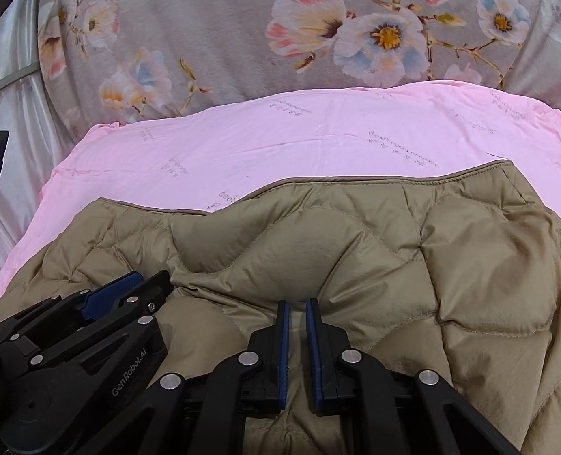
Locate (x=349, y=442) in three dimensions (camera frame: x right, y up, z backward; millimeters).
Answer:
(21, -69, -56)

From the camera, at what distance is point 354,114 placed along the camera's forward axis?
0.38 meters

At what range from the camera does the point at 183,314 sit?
115mm

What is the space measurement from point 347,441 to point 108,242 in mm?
206

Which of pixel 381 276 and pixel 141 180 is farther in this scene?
pixel 141 180

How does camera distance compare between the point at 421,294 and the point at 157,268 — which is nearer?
the point at 421,294

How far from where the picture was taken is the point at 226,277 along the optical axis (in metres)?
0.12

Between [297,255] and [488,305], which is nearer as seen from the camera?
[488,305]

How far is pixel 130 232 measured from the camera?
17.3 cm

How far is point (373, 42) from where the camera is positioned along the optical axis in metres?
0.41

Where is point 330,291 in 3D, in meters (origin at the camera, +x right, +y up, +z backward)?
(0.023, -0.029, -0.110)

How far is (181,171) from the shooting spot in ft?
1.23

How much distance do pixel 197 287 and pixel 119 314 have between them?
4.9 centimetres

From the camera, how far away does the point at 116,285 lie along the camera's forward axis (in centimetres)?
13.2

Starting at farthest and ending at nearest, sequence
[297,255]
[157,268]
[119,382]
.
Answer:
[157,268] > [297,255] > [119,382]

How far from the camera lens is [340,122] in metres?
0.37

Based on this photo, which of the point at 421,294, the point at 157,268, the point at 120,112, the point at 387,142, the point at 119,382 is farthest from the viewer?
the point at 120,112

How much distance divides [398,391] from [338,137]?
0.33 m

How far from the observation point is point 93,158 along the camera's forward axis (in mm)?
465

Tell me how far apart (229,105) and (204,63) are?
0.13 m

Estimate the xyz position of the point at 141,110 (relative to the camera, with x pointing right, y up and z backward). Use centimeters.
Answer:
(-40.9, 35.0, -59.9)

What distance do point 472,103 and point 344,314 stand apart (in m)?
0.57

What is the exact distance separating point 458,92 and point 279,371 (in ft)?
2.08
